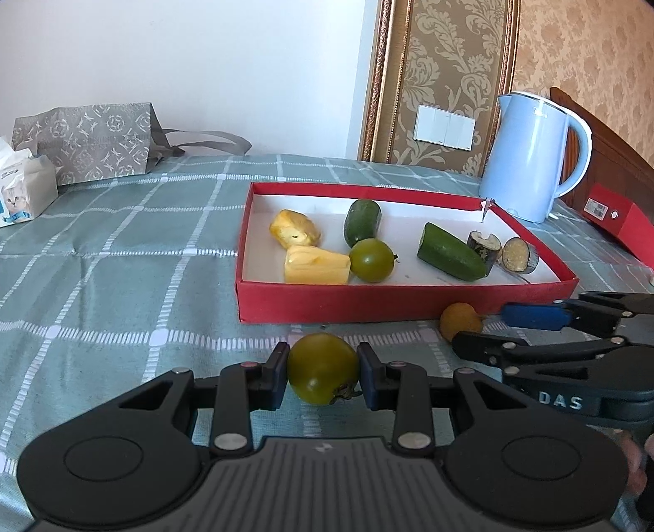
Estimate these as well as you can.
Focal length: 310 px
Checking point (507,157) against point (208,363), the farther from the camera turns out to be point (507,157).
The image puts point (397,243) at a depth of 31.5 cm.
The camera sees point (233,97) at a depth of 65.0 cm.
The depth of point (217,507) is 3.9 cm.
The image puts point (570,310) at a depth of 16.0 cm.
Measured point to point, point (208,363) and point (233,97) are 68.8 cm apart.
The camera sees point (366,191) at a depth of 35.9 cm.
